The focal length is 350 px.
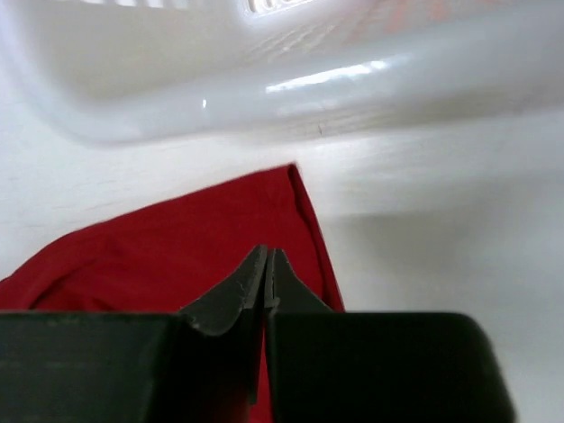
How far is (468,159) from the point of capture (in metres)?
0.17

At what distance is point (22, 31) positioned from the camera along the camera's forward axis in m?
0.13

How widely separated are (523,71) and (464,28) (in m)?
0.03

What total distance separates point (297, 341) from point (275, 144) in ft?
0.60

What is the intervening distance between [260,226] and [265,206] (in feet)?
0.05

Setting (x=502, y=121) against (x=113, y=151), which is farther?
(x=113, y=151)

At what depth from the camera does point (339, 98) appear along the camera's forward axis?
18.5 cm

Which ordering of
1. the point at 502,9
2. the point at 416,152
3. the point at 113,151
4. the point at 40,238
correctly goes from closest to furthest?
the point at 502,9 → the point at 416,152 → the point at 113,151 → the point at 40,238

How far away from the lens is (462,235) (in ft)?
0.61

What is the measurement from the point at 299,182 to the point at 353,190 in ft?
0.11

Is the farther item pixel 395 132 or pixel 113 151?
pixel 113 151

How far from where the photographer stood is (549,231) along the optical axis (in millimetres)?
169

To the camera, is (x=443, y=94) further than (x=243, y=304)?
Yes

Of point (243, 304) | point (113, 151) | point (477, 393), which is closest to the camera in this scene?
point (477, 393)

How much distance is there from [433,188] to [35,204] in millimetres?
331

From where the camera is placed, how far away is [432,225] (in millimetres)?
189

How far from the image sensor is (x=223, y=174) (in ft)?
0.75

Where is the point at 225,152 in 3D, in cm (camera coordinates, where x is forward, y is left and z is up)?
(22.3, 3.5, 3.7)

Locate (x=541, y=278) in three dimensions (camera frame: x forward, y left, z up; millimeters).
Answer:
(177, -132, -34)

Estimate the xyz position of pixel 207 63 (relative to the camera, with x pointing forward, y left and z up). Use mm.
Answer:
(206, 43, 86)

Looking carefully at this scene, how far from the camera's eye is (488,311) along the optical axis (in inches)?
7.59

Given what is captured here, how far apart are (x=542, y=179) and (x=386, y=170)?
71 mm

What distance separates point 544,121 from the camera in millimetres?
156
